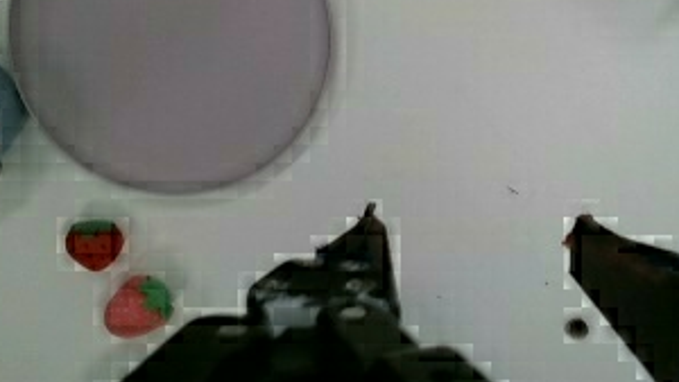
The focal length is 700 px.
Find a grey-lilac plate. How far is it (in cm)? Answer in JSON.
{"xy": [168, 30], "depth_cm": 55.5}
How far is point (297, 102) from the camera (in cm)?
55.8
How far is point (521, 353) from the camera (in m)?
0.557
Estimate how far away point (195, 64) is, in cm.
55.5
